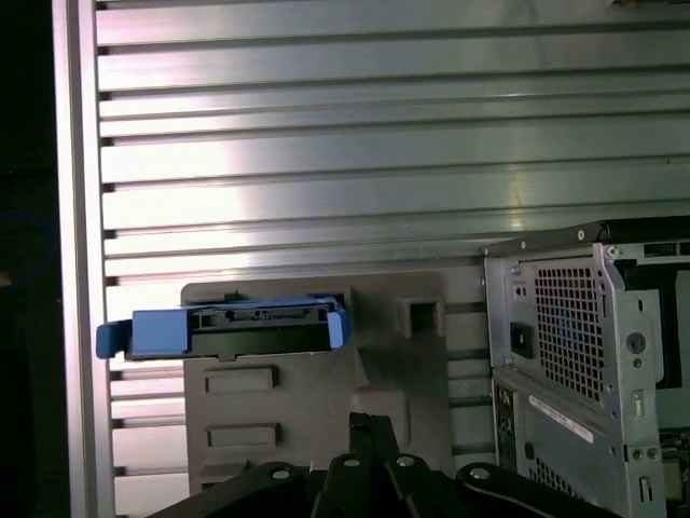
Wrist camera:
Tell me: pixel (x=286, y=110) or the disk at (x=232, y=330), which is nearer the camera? The disk at (x=232, y=330).
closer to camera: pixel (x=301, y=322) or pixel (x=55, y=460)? Pixel (x=301, y=322).
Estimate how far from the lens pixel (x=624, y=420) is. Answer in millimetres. 189 millimeters.
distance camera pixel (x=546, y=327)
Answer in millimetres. 288 millimeters.
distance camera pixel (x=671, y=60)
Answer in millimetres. 374 millimeters.
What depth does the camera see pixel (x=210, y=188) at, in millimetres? 362 millimeters.
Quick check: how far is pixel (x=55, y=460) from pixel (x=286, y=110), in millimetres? 1212 millimeters.
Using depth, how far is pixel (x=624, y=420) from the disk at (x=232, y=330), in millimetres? 184 millimeters.
